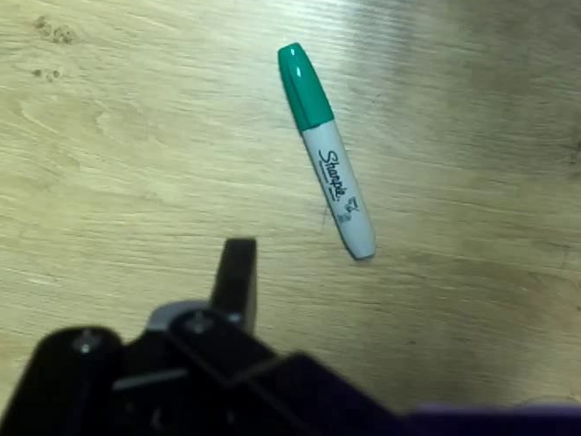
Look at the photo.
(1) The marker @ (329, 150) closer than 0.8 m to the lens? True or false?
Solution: True
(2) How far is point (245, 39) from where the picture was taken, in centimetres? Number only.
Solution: 39.7
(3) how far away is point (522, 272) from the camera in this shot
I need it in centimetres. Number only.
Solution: 41.3
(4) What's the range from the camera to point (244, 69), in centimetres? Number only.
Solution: 40.0
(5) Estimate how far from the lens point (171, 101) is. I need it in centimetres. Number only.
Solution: 40.7
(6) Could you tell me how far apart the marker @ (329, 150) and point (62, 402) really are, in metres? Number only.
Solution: 0.308
